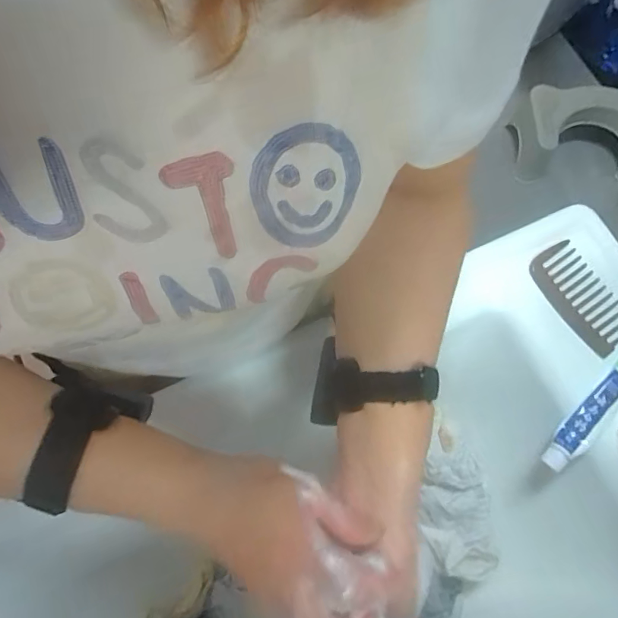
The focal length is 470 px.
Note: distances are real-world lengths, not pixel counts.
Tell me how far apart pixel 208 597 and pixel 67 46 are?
558 millimetres

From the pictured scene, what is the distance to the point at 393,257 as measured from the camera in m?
0.296

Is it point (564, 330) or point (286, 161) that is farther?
point (564, 330)

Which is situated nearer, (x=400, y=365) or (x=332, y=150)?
(x=332, y=150)

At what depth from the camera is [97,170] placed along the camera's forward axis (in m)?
0.147

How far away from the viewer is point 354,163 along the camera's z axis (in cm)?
16.9

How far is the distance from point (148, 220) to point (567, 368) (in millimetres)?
450

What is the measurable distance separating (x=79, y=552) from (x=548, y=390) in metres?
0.555

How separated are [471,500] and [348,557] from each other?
10.42 inches

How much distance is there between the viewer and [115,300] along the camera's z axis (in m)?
0.180

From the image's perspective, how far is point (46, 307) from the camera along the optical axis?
0.171 metres

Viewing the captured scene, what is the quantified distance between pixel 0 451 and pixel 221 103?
0.767ft

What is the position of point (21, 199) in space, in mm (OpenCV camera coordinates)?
(-88, -34, 147)

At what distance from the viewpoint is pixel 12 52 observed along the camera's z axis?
125mm

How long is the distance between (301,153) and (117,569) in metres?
0.599

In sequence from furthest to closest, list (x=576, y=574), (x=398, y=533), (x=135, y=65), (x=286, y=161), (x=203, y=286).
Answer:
1. (x=576, y=574)
2. (x=398, y=533)
3. (x=203, y=286)
4. (x=286, y=161)
5. (x=135, y=65)

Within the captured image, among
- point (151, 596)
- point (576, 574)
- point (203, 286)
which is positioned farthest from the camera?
point (151, 596)

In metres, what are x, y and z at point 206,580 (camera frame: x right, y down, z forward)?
(-0.113, 0.300, 0.527)

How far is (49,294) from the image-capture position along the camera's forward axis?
6.61 inches

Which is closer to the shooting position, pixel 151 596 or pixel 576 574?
pixel 576 574

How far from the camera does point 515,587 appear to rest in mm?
491

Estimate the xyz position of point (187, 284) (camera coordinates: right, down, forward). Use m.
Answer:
(-0.047, -0.010, 0.183)

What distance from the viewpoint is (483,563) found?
0.493 meters
